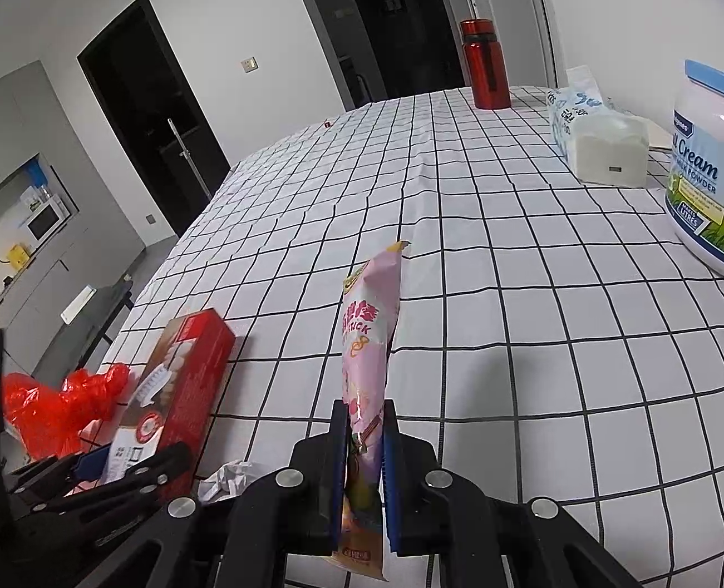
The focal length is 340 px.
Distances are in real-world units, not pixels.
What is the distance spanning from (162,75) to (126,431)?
10.379 feet

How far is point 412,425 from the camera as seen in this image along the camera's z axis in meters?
0.166

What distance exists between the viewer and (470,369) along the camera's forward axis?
181 millimetres

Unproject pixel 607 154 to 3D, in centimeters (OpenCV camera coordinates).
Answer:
(24.3, -14.9, 25.8)

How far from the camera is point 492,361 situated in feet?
0.590

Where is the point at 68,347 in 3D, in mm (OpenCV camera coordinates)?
(-1361, 195, 1136)

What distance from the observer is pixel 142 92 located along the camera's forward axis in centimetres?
211.0

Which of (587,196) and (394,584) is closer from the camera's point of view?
(394,584)

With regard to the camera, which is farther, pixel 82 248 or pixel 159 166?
pixel 159 166

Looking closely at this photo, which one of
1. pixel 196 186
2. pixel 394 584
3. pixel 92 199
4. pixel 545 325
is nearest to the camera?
pixel 394 584

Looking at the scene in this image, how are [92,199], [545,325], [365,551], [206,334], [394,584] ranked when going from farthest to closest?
[92,199] > [206,334] > [545,325] > [394,584] > [365,551]

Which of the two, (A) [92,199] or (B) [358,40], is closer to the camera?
(A) [92,199]

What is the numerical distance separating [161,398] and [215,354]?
5.6 cm

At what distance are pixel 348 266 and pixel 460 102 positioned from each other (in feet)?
1.867

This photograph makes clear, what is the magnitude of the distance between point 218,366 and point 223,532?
0.626 ft

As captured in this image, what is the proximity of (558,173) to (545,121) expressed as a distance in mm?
223

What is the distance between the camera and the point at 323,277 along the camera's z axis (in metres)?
0.286

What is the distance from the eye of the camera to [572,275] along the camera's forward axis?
208 millimetres

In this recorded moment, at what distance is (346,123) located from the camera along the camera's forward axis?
706mm

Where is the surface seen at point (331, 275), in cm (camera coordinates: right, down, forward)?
(-2.5, -1.6, 28.5)

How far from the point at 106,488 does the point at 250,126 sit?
2.312m

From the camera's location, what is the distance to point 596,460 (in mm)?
120

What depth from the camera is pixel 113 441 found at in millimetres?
166
